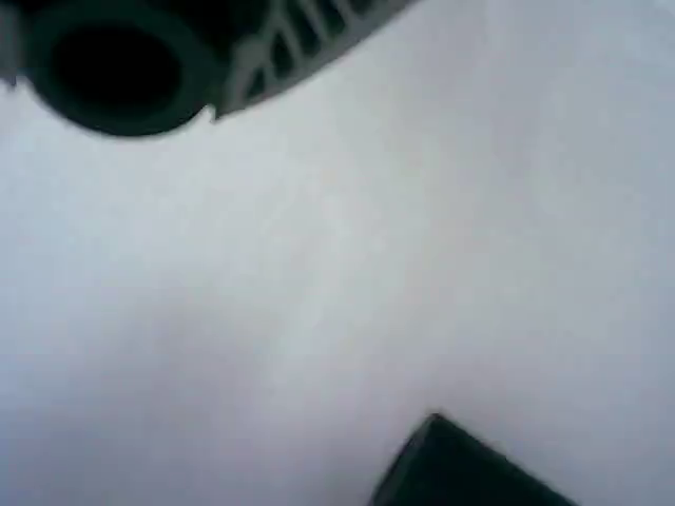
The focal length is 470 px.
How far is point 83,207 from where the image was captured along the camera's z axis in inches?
6.99

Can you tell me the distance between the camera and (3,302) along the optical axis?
0.20 metres

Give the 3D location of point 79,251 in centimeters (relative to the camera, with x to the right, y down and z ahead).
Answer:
(-10.5, -0.1, 18.6)

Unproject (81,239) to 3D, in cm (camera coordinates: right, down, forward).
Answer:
(-10.3, -0.5, 18.4)

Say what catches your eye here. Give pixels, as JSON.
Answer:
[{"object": "held sleeve", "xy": [116, 69]}]

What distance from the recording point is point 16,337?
206mm

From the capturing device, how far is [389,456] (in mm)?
234

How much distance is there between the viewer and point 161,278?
19.1 cm

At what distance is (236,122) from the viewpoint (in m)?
0.16

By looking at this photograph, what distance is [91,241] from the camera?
0.604 ft

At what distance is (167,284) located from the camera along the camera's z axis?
19.2 cm
